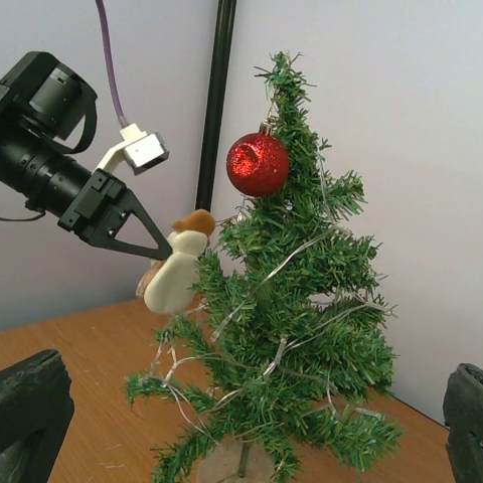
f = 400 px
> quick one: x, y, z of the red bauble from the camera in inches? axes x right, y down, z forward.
(0.1, -2.3, 11.4)
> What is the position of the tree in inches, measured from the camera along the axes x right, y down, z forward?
(1.0, 4.0, 13.4)
